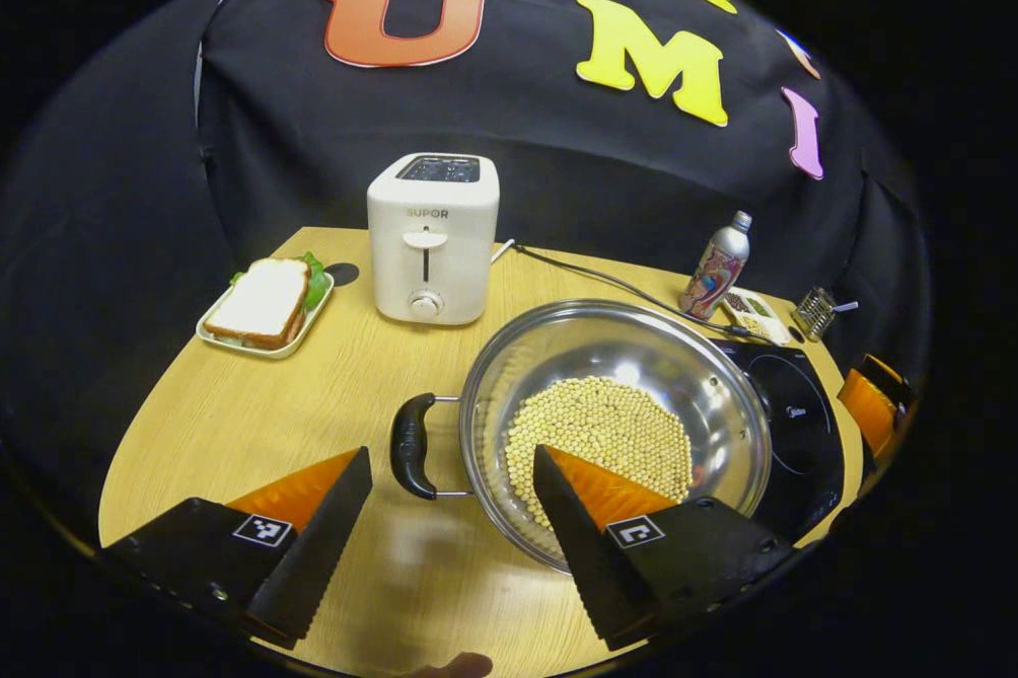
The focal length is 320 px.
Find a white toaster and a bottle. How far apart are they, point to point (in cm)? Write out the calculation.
White toaster: pixel (435, 193), depth ≈ 25.3 cm
Bottle: pixel (723, 258), depth ≈ 31.7 cm
Difference across the image ≈ 36.7 cm
Depth difference = 31.7 - 25.3 = 6.4 cm
Distance = √(difference across the image² + depth difference²) = √(36.7² + 6.4²) = 37.3 cm
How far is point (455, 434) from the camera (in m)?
0.243
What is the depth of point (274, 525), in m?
0.066
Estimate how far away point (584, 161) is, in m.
0.491
